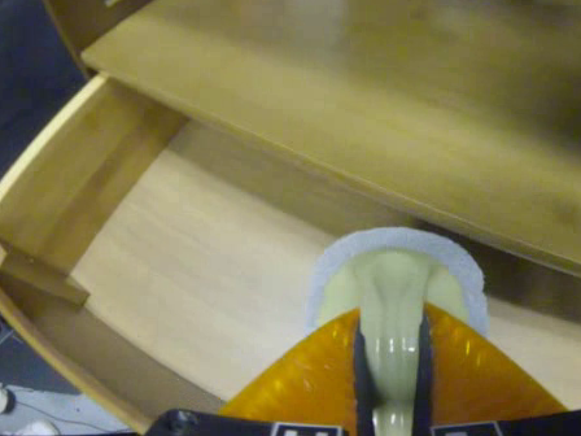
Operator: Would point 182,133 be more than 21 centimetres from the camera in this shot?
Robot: Yes.
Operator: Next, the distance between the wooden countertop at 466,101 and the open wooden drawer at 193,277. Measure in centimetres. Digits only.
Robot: 21.7
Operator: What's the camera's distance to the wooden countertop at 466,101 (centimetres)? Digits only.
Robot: 17.5
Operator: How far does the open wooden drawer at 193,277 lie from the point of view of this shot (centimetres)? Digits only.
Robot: 28.7
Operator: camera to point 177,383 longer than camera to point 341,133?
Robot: Yes.
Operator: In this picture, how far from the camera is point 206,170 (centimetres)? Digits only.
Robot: 32.6
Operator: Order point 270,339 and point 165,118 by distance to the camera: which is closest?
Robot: point 270,339
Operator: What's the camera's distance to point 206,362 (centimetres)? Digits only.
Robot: 25.4
